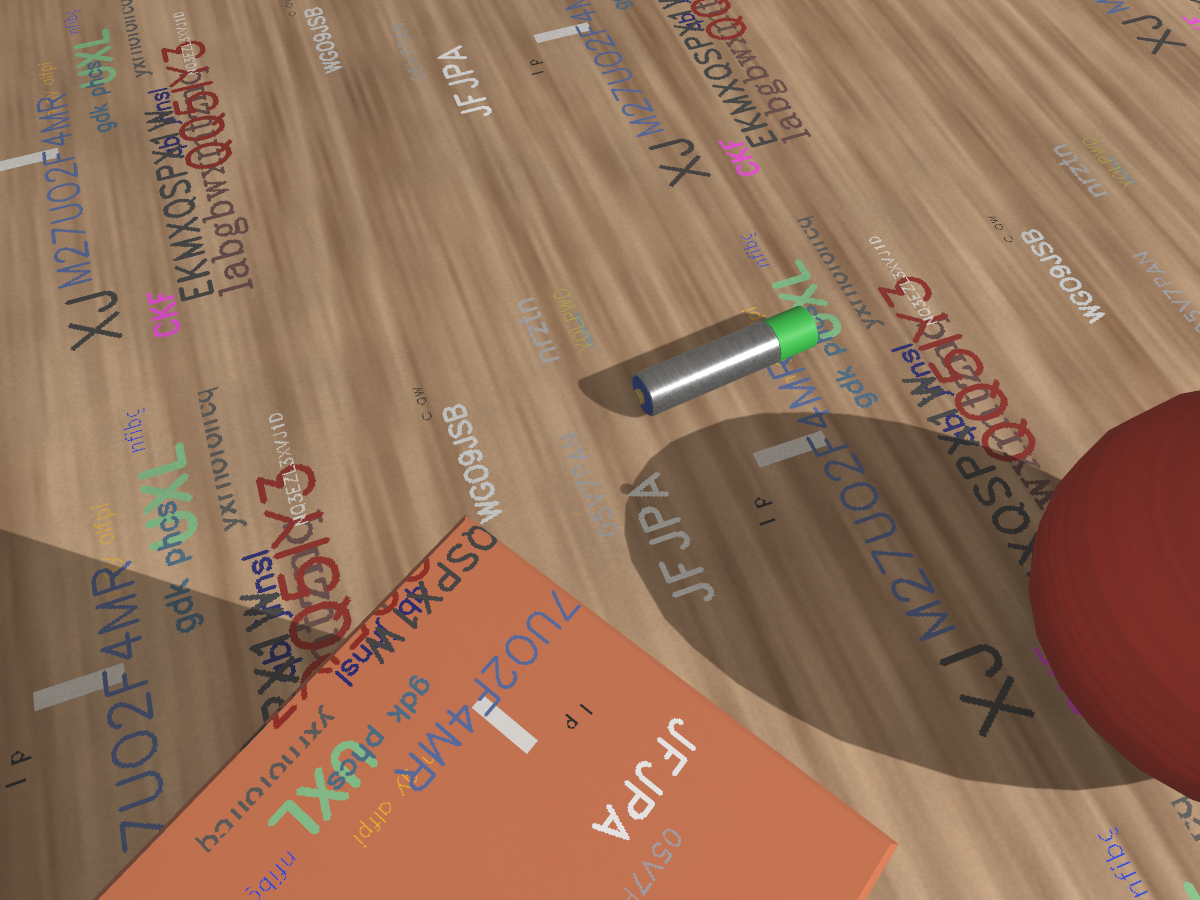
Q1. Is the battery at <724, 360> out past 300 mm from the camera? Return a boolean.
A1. false

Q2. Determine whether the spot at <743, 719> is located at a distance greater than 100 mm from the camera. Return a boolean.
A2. true

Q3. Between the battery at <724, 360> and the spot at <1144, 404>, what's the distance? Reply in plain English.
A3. The estimated distance from the spot at <1144, 404> to the battery at <724, 360> is 99 mm.

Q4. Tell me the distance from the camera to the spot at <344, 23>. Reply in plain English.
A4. The range from the camera to the spot at <344, 23> is 292 mm.

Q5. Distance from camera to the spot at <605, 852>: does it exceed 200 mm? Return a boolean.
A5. false

